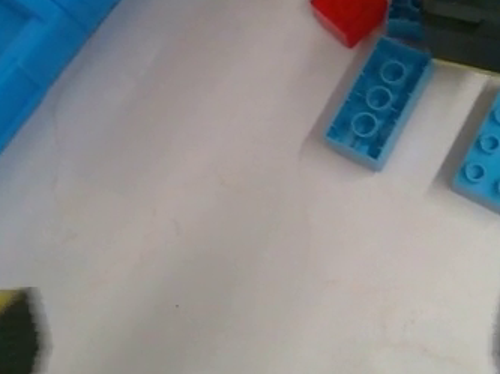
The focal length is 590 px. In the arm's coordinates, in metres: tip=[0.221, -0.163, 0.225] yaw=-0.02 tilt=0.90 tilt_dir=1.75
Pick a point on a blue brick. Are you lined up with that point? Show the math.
Blue brick: pixel (371, 116)
Going straight down, the gripper lands at: (379, 351)
Offset right in the image ≈ 0.008 m
Offset up in the image ≈ 0.110 m
Image right, in the arm's axes = (cos(yaw), sin(yaw)) = (cos(-0.02), sin(-0.02)) = (1.000, -0.020)
Image up, in the arm's axes = (-sin(yaw), cos(yaw)) = (0.020, 1.000)
Move = offset right * image right + offset up * image up = 0.008 * (1.000, -0.020) + 0.110 * (0.020, 1.000) = (0.010, 0.110) m
New position = tip + move = (0.221, -0.163) + (0.010, 0.110) = (0.231, -0.053) m
Length of the move = sqrt(0.010^2 + 0.110^2) = 0.110 m
Lined up (within 0.02 m)? 0.110 >= 0.02, so no
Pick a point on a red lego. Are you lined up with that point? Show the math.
Red lego: pixel (352, 3)
Going straight down, the gripper lands at: (379, 351)
Offset right in the image ≈ 0.003 m
Offset up in the image ≈ 0.177 m
Image right, in the arm's axes = (cos(yaw), sin(yaw)) = (cos(-0.02), sin(-0.02)) = (1.000, -0.020)
Image up, in the arm's axes = (-sin(yaw), cos(yaw)) = (0.020, 1.000)
Move = offset right * image right + offset up * image up = 0.003 * (1.000, -0.020) + 0.177 * (0.020, 1.000) = (0.007, 0.177) m
New position = tip + move = (0.221, -0.163) + (0.007, 0.177) = (0.228, 0.014) m
Length of the move = sqrt(0.007^2 + 0.177^2) = 0.177 m
Lined up (within 0.02 m)? 0.177 >= 0.02, so no
